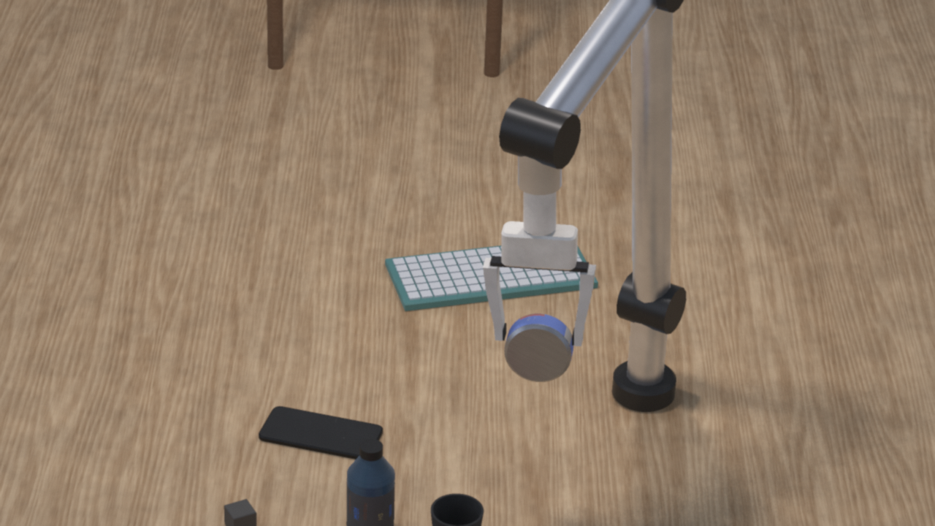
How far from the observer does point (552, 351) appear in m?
2.954

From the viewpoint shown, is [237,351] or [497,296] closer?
[497,296]

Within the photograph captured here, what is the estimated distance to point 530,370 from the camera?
2972 millimetres

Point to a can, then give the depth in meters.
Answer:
[538, 348], 2.954 meters

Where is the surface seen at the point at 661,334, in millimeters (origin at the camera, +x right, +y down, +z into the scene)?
(269, 100, 3280)

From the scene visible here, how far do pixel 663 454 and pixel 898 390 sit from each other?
0.386 meters

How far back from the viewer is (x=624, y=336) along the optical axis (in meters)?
3.484

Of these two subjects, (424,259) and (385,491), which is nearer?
(385,491)

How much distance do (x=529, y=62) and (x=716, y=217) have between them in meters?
0.584

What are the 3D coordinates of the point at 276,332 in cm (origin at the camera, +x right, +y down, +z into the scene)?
(-28.0, 10.1, 346.4)

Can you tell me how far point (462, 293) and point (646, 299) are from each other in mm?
391

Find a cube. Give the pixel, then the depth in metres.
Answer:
[239, 514], 3.055 metres

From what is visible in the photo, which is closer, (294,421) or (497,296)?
(497,296)

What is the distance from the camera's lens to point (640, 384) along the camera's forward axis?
3322mm

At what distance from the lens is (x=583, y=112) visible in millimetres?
4049

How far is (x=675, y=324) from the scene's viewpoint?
3.277 m

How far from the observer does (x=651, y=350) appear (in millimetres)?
3288

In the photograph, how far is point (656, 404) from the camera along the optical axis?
3.318 meters

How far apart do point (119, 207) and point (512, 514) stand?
96.2 cm
